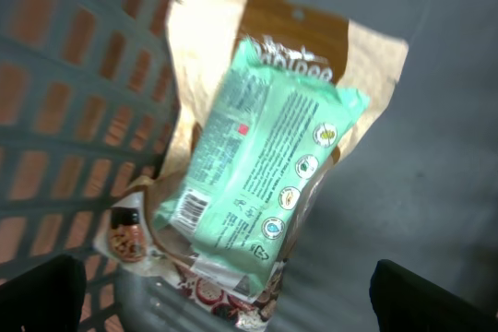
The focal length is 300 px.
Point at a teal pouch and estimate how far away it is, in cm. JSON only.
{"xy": [282, 115], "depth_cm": 16.4}
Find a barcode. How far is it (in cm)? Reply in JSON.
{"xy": [192, 206], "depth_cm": 17.5}
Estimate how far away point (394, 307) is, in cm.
8.4
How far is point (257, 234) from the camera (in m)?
0.166
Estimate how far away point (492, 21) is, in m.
0.185
